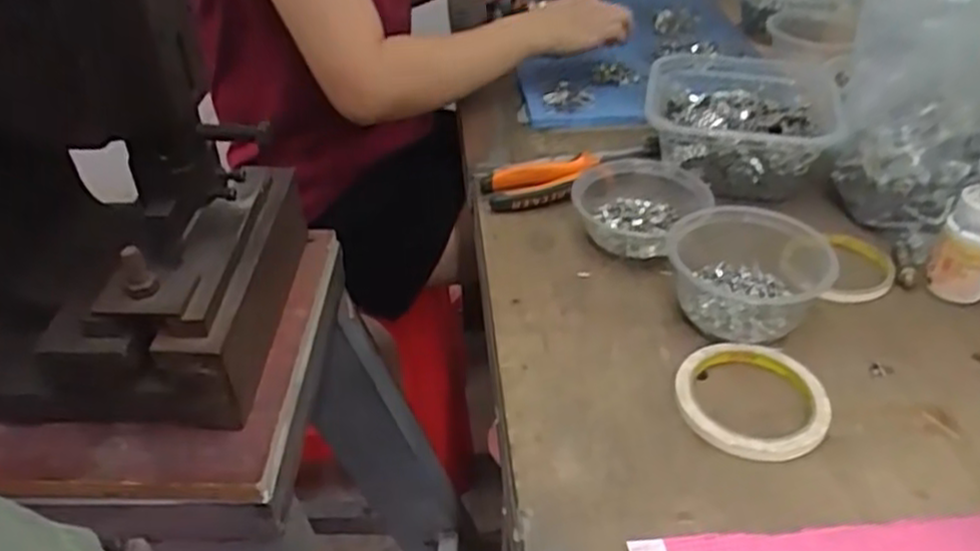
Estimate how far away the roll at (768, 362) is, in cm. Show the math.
Edge pixels: (676, 402), (830, 402)
Real size ≈ 10.3 cm
Apparent size = 830 - 676 = 154 px
Focal length ≈ 770 px
Distance = focal length × real size / apparent size = 770 × 10.3 / 154 = 51.5 cm
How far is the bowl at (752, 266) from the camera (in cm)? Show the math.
Edge pixels: (670, 263), (839, 263)
Real size ≈ 12.9 cm
Apparent size = 839 - 670 = 169 px
Distance = focal length × real size / apparent size = 770 × 12.9 / 169 = 58.8 cm
